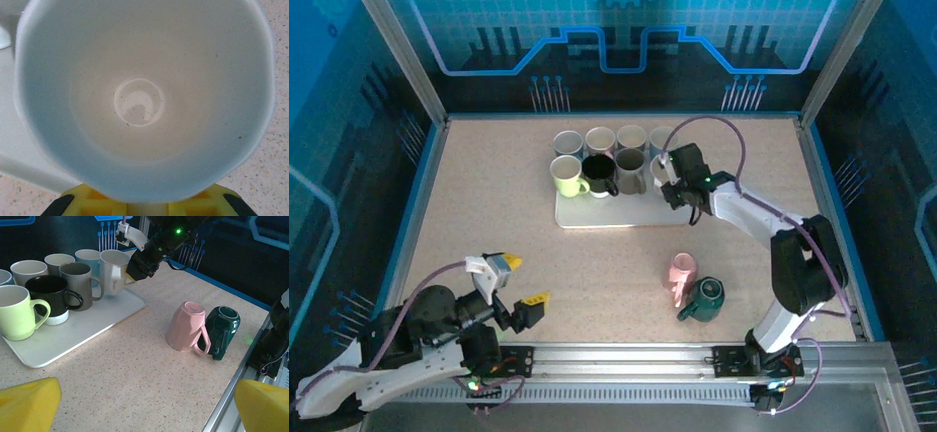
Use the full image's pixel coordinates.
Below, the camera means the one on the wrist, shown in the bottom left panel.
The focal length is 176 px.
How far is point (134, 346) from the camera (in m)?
0.44
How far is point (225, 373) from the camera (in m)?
0.42
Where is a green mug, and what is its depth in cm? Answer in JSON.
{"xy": [221, 331], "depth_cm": 40.8}
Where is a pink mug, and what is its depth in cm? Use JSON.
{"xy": [185, 326], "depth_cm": 40.3}
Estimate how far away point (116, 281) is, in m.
0.48
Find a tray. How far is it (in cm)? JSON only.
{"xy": [53, 346], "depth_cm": 39.7}
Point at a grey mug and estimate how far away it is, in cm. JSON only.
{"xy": [77, 283], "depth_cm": 44.1}
